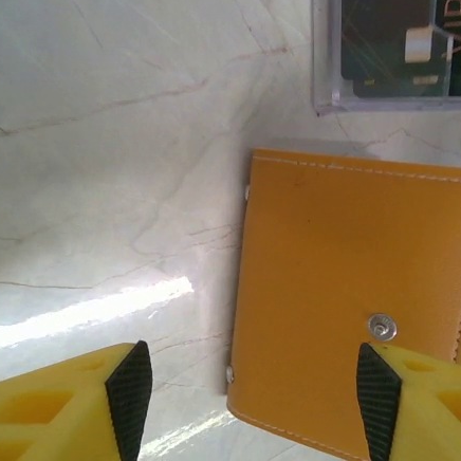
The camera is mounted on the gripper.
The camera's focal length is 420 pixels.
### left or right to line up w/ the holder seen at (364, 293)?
right

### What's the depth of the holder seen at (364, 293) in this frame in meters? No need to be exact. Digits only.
0.13

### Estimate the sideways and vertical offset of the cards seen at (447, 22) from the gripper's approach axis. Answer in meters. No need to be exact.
0.07 to the right / 0.07 up

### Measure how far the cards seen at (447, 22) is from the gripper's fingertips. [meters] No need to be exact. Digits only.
0.13

